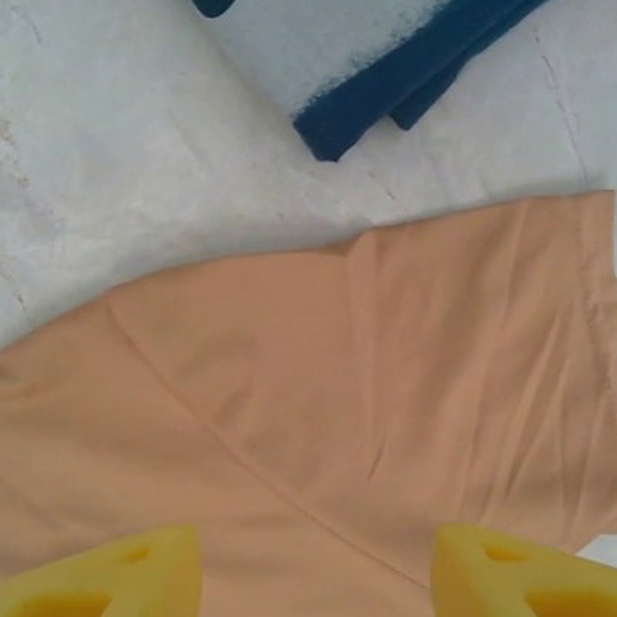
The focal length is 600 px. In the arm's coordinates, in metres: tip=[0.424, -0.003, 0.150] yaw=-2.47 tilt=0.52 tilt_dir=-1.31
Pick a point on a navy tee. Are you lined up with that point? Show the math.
Navy tee: pixel (443, 51)
Going straight down, the gripper lands at: (235, 431)
Offset right in the picture: about 0.066 m
Offset up in the picture: about 0.128 m
Picture right, in the arm's axes = (cos(yaw), sin(yaw)) = (cos(-2.47), sin(-2.47)) = (-0.783, -0.622)
Picture up, in the arm's axes = (-sin(yaw), cos(yaw)) = (0.622, -0.783)
Move = offset right * picture right + offset up * picture up = 0.066 * (-0.783, -0.622) + 0.128 * (0.622, -0.783) = (0.028, -0.141) m
New position = tip + move = (0.424, -0.003) + (0.028, -0.141) = (0.452, -0.144) m
Distance to move = sqrt(0.028^2 + (-0.141)^2) = 0.144 m
Lined up (within 0.02 m)? 0.144 >= 0.02, so no
